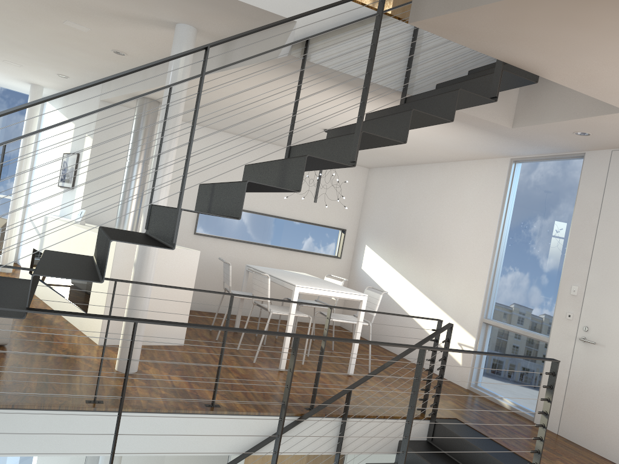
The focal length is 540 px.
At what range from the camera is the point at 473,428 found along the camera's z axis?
385 cm

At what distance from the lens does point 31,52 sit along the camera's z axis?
5165 millimetres

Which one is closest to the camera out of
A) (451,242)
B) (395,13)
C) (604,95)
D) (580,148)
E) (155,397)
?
(604,95)

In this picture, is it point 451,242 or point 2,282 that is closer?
point 2,282

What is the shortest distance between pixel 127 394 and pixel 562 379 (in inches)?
124

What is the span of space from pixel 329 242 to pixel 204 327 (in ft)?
17.0

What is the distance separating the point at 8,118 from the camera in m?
7.51

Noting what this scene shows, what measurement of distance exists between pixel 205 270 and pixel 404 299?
2.41 m

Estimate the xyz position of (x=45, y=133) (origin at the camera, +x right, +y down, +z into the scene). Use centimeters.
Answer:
(-368, -157, 746)

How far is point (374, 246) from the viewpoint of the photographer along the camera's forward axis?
6.88 metres

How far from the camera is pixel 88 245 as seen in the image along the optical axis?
4.68 metres

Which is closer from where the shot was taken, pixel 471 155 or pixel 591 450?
pixel 591 450

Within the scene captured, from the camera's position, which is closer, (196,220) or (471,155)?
(471,155)

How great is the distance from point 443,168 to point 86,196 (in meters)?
3.94

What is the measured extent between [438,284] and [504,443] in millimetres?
2180

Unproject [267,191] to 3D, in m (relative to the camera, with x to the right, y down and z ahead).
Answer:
(-0.21, -0.27, 2.63)

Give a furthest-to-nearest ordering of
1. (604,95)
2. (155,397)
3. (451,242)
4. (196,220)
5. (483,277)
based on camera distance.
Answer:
(196,220) > (451,242) > (483,277) > (155,397) > (604,95)

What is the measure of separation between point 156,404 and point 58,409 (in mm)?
529

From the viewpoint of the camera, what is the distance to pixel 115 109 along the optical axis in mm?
5966

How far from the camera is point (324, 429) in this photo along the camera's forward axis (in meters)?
3.57

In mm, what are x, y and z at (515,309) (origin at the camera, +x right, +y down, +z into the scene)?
(1814, 561, 4723)

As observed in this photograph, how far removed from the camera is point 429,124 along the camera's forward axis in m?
2.76

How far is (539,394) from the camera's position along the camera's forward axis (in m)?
4.27
